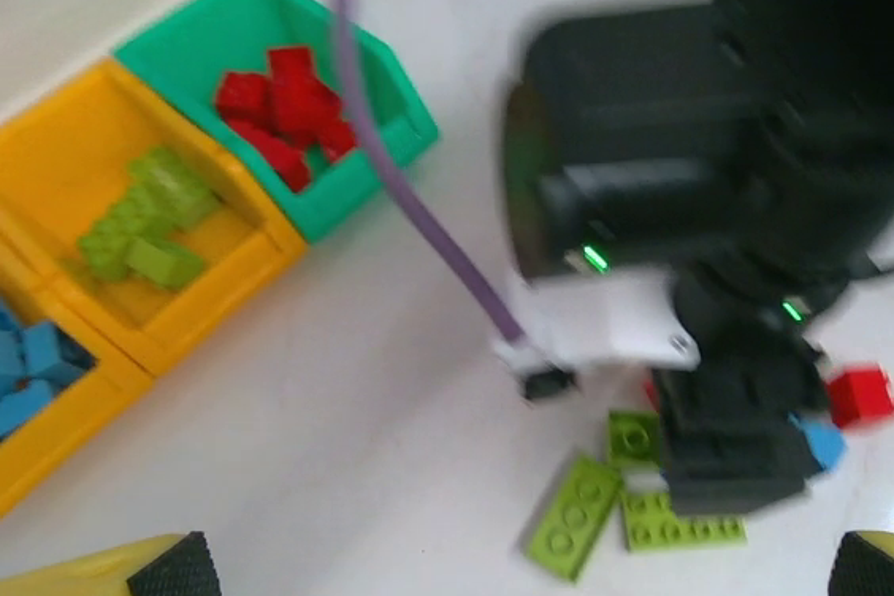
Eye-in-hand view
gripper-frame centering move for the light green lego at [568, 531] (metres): right 0.030, down 0.170
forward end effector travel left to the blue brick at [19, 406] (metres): 0.228
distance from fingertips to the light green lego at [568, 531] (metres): 0.256
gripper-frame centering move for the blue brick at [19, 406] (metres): left 0.282, down 0.118
